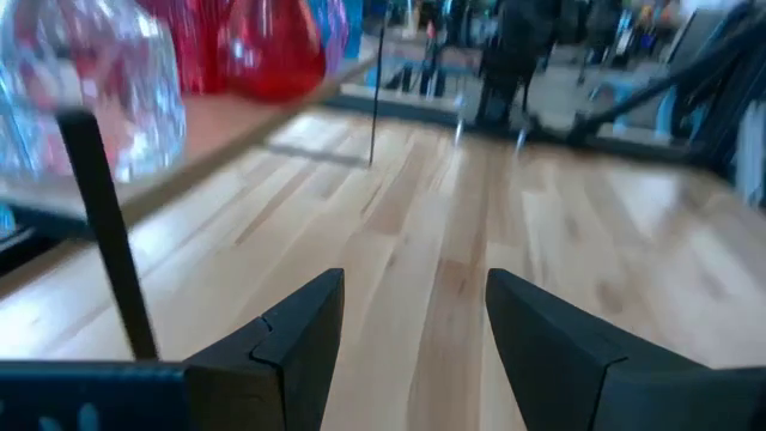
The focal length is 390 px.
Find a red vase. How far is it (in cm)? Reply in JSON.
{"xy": [269, 42], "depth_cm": 22.4}
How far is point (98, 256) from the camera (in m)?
0.322
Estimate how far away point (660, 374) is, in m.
0.051
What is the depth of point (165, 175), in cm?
15.0
